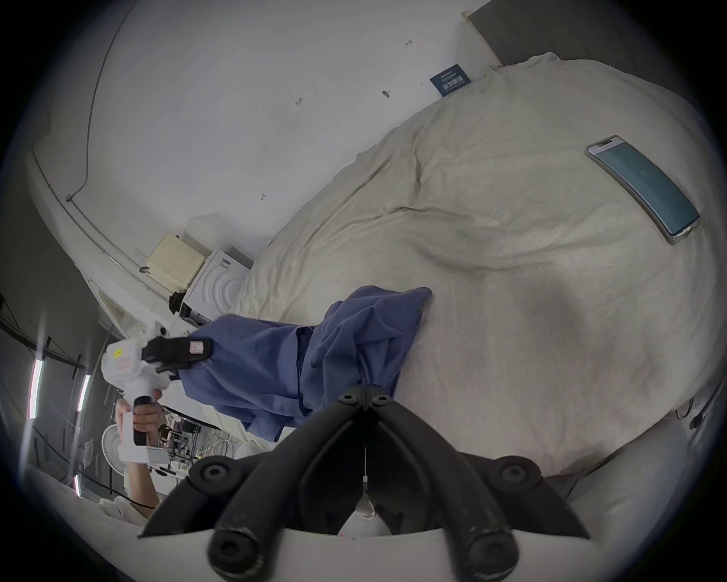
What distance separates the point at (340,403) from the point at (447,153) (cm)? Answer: around 43.3 cm
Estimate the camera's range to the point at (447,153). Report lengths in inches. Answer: around 13.2 in
